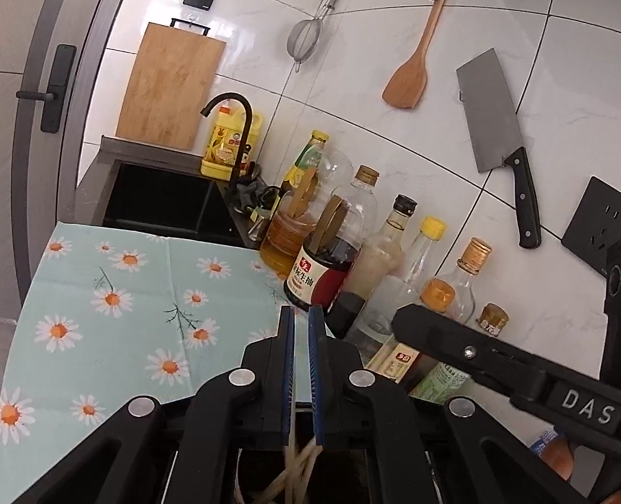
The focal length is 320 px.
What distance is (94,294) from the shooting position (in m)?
0.37

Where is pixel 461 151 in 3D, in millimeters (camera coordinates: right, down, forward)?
(224, -146, 425)

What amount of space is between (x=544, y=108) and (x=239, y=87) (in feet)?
2.85

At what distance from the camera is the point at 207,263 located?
56.2 centimetres

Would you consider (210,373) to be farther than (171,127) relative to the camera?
No

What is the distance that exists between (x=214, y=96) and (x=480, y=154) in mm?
813

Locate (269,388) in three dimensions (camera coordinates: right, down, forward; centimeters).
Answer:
(-1.1, 3.7, 8.2)

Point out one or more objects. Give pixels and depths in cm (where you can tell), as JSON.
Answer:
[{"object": "cleaver", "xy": [499, 136], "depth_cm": 35.6}, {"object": "black sink", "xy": [165, 199], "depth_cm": 91.2}, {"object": "holder", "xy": [249, 502]}, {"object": "cloth", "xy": [118, 303], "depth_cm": 38.3}]

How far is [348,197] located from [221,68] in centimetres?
67.7

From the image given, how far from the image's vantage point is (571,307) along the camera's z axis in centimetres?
27.4

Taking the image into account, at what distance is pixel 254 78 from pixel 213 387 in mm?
1031

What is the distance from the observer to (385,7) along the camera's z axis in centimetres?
57.4

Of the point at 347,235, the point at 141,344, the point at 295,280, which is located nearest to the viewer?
the point at 141,344

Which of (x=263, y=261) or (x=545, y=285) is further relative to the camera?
(x=263, y=261)

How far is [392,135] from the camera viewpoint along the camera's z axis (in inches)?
21.62

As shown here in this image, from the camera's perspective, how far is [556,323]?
288mm

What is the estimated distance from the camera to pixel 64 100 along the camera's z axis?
0.69 m

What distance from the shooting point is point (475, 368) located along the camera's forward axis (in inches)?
4.38
